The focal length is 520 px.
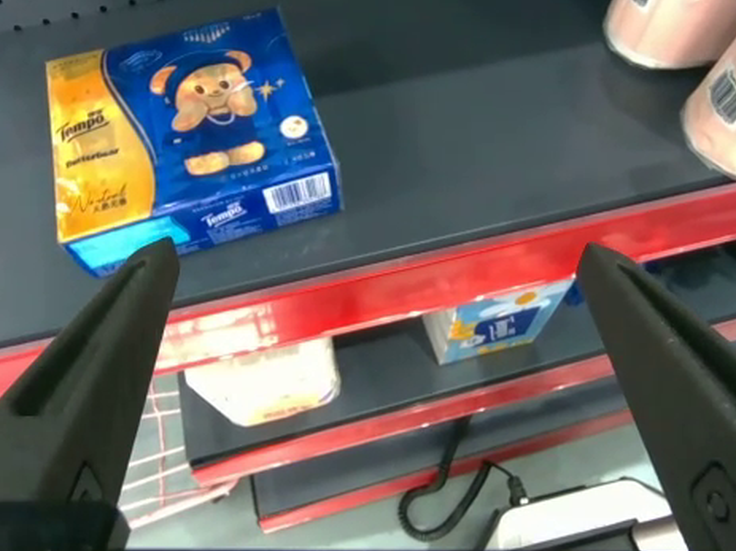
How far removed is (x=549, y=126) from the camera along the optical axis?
0.36m

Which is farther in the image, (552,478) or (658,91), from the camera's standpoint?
(552,478)

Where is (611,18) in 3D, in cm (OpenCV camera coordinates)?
(17.4, -18.5, 38.1)

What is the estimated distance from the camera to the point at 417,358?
721mm

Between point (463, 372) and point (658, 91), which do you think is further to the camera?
point (463, 372)

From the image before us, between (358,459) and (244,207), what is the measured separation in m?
0.86

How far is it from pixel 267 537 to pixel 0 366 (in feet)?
3.17

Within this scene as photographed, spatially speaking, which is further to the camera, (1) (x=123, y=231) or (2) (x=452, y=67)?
(2) (x=452, y=67)

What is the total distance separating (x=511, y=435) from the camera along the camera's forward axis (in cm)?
107.7

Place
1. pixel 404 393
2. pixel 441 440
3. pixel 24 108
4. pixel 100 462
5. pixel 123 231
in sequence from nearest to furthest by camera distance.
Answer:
1. pixel 100 462
2. pixel 123 231
3. pixel 24 108
4. pixel 404 393
5. pixel 441 440

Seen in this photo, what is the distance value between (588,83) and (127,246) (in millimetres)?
331

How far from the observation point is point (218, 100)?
30.8cm

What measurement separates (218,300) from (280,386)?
0.32 m

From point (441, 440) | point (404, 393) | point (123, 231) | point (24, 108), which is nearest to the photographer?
point (123, 231)

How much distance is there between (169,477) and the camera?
1.10m

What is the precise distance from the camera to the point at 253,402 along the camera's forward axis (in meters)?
0.62

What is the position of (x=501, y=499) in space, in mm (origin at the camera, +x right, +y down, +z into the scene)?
(280, 475, 1113)

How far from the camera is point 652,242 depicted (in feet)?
1.18

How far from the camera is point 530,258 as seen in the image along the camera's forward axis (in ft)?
1.12

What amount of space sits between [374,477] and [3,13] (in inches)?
37.01

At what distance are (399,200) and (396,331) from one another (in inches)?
16.60

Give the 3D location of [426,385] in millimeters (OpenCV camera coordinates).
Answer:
(77, 148, 708)

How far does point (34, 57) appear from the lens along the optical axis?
1.292ft
